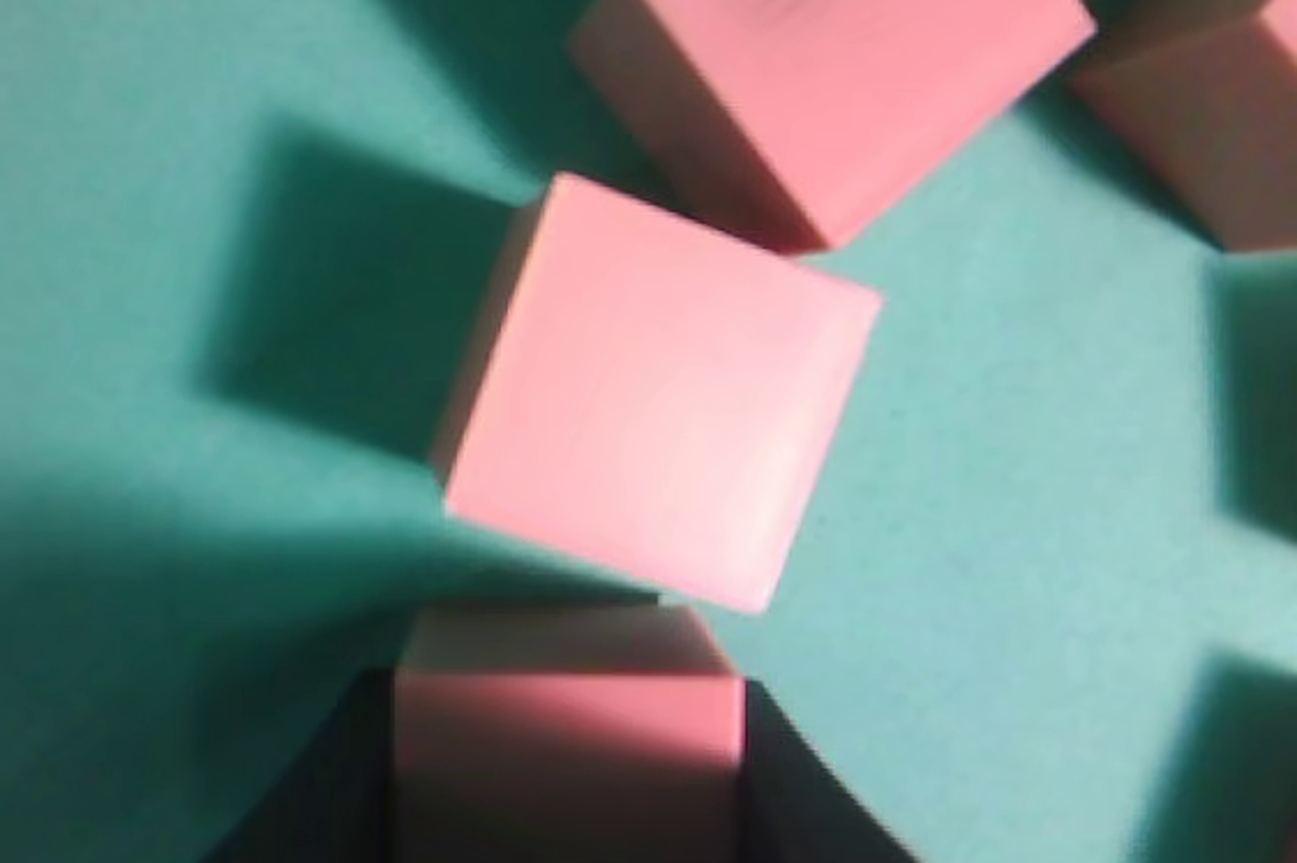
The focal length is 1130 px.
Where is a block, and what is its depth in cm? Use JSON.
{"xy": [654, 386], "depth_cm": 9.5}
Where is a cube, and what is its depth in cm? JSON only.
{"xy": [1191, 79], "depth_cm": 11.4}
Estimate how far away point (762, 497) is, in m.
0.10
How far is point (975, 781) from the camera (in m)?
0.14
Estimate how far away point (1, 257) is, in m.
0.11
